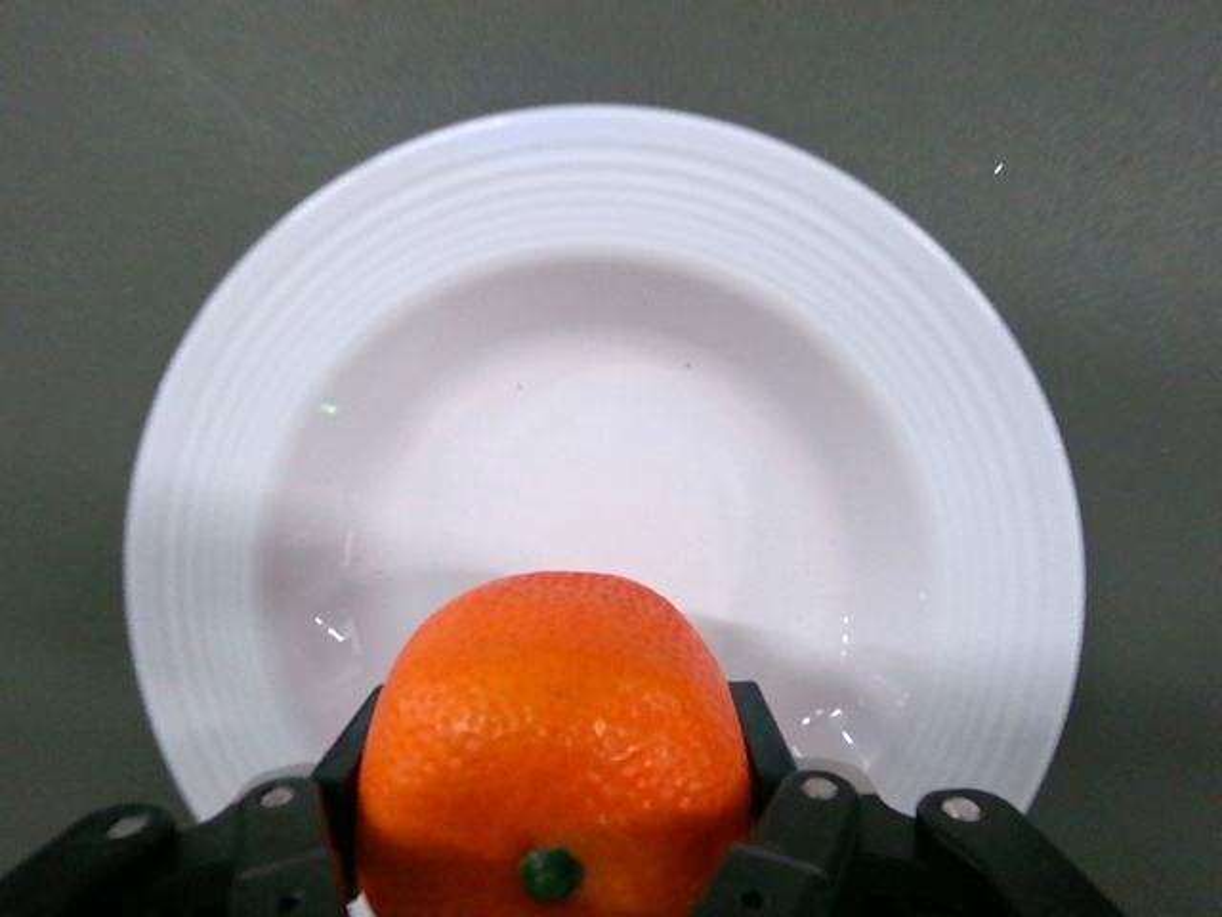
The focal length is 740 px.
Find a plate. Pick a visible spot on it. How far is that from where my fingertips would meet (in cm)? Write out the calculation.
Where the fingertips would meet: at (570, 746), depth ≈ 16.4 cm
Plate: at (231, 480), depth ≈ 17.7 cm
Forward = object depth - fingertip depth = 17.7 - 16.4 = 1.3 cm
Right of the fingertips ≈ -8.2 cm
Down from the fingertips ≈ -5.9 cm
Total distance = √(forward² + right² + down²) = √(1.3² + (-8.2)² + (-5.9)²) = 10.2 cm
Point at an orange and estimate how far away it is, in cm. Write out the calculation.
Pixel: (556, 755)
Edge pixels: (367, 744), (743, 744)
Apparent span = 743 - 367 = 376 px
Real span ≈ 5.9 cm
Depth = focal length × real span / apparent span = 740 × 5.9 / 376 = 11.6 cm
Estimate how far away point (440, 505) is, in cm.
19.7
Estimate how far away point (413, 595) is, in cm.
19.8
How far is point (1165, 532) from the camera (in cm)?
19.3
